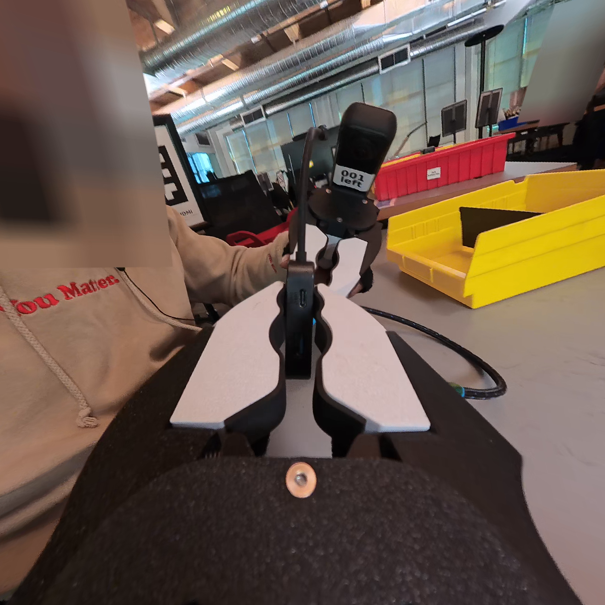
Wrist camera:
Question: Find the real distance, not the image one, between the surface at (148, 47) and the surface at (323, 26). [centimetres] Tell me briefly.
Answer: The surface at (148, 47) and the surface at (323, 26) are 294.8 cm apart.

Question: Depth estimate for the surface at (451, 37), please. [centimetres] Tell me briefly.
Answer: The range from the camera to the surface at (451, 37) is 489.5 cm.

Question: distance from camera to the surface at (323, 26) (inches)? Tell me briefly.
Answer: The depth of the surface at (323, 26) is 173.2 in.

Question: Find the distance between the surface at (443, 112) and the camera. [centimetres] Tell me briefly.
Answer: The range from the camera to the surface at (443, 112) is 295.3 cm.

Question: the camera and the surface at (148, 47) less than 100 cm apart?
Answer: No

